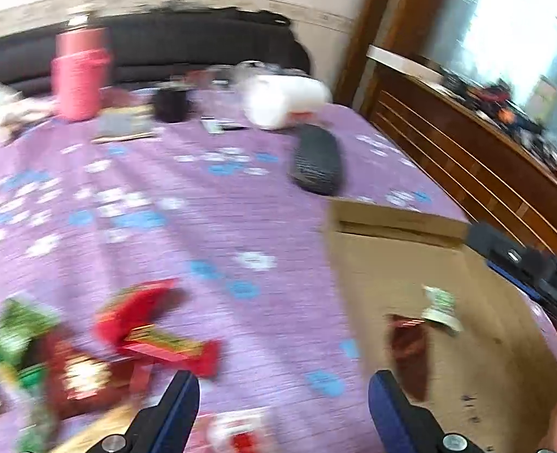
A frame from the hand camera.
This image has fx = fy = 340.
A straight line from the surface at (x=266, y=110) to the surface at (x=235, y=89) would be 68 millimetres long.
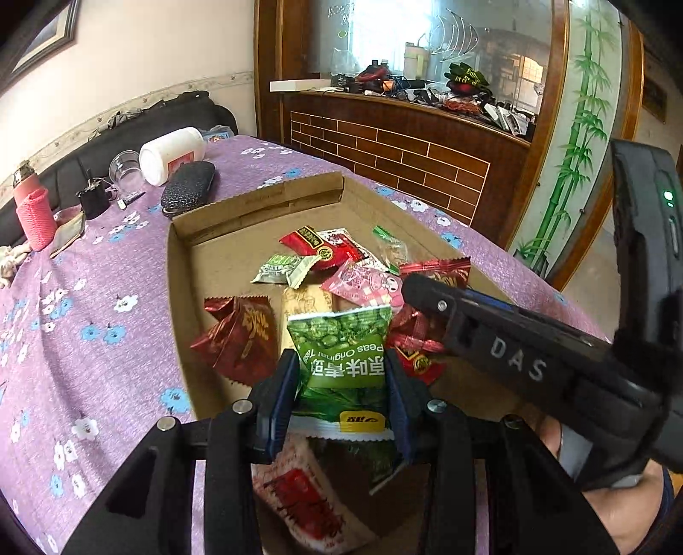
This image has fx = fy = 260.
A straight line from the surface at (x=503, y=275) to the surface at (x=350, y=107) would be 916 millimetres long.
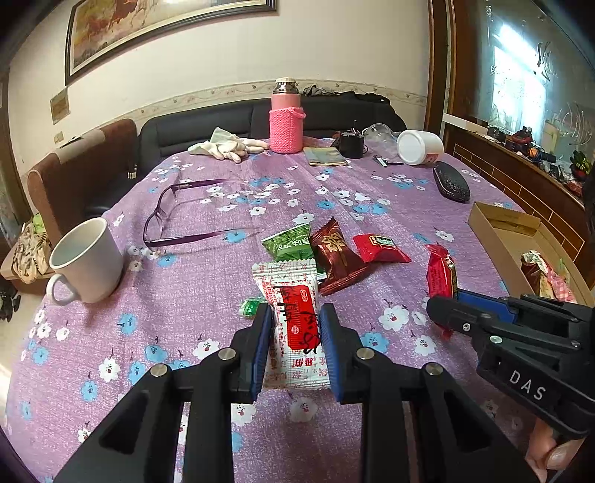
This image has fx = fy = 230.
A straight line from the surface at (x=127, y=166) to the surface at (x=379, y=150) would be 1558 millimetres long.
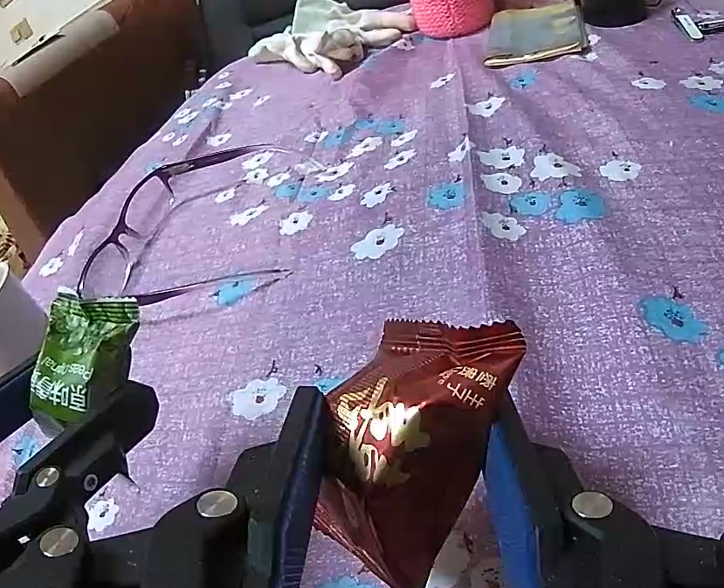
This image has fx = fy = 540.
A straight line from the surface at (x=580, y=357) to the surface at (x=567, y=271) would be 43 millimetres long.
